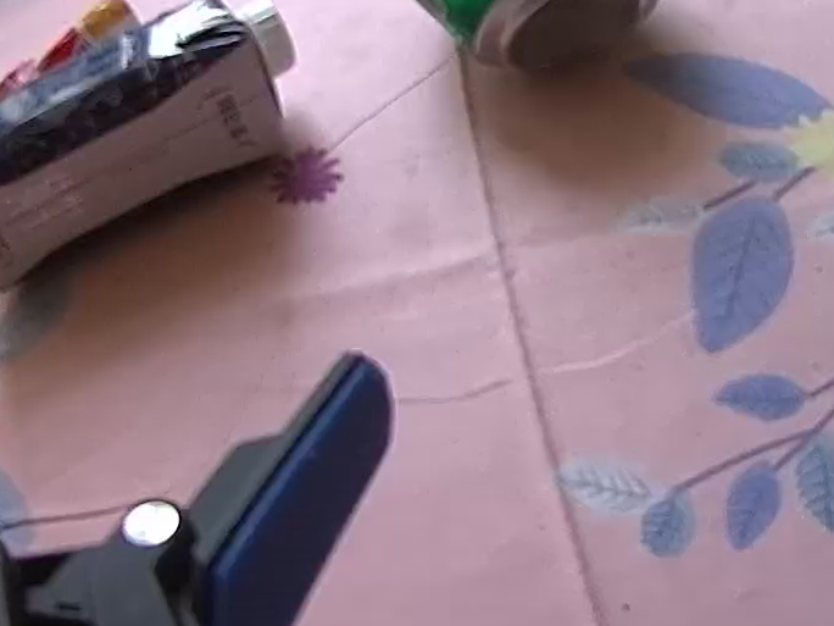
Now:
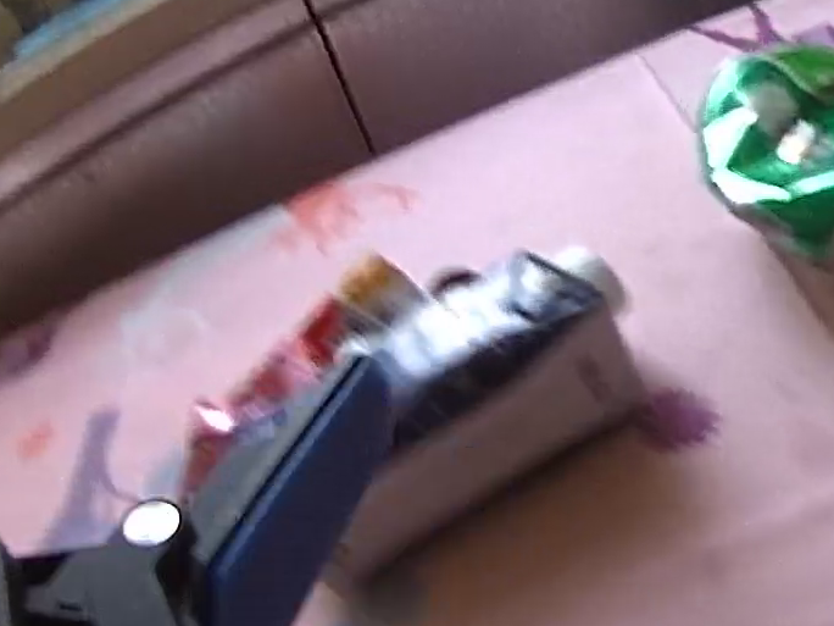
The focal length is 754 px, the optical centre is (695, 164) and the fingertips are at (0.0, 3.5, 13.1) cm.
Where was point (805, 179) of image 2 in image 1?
out of view
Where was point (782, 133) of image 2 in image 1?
out of view
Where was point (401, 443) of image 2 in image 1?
[56, 150]
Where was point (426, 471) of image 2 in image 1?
[79, 182]
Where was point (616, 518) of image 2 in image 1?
[227, 257]
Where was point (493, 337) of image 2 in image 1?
[148, 61]
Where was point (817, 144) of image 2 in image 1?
out of view
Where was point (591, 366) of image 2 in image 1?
[231, 106]
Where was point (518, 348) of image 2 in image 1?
[163, 74]
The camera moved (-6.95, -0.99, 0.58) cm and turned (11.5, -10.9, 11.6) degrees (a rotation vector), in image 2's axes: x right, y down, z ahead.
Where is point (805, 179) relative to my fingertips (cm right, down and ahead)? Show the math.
Match in image 1: out of view, so can't triangulate
Depth ≈ 24.1 cm
Right of the camera = (x - centre x) · depth / focal length = (805 - 695) · 24.1 / 754 = 3.5 cm
Down from the camera = (y - centre y) · depth / focal length = (179 - 164) · 24.1 / 754 = 0.5 cm
Offset = (right, down, depth) - fingertips = (3.5, 0.5, 24.1) - (0.0, 3.5, 13.1) = (3.5, -3.0, 11.0) cm
Between the fingers? no
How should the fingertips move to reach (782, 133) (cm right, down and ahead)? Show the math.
Match in image 1: out of view, so can't triangulate
Depth ≈ 26.8 cm
Right of the camera = (x - centre x) · depth / focal length = (782 - 695) · 26.8 / 754 = 3.1 cm
Down from the camera = (y - centre y) · depth / focal length = (133 - 164) · 26.8 / 754 = -1.1 cm
Offset = (right, down, depth) - fingertips = (3.1, -1.1, 26.8) - (0.0, 3.5, 13.1) = (3.1, -4.6, 13.7) cm
Between the fingers? no
